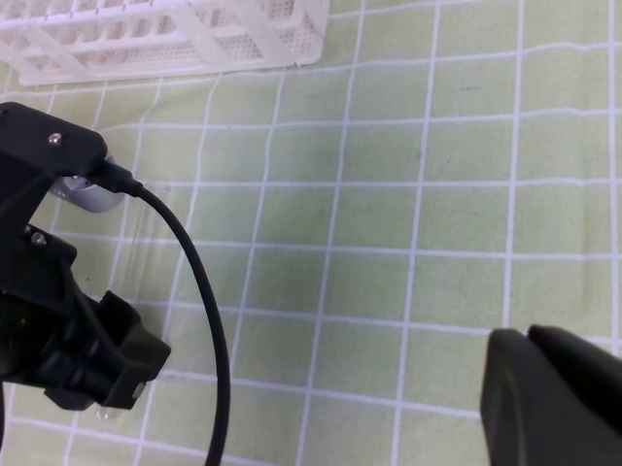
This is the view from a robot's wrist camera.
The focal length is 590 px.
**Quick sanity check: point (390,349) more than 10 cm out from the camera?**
yes

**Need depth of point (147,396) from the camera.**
34.0 cm

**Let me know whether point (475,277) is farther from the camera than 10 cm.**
yes

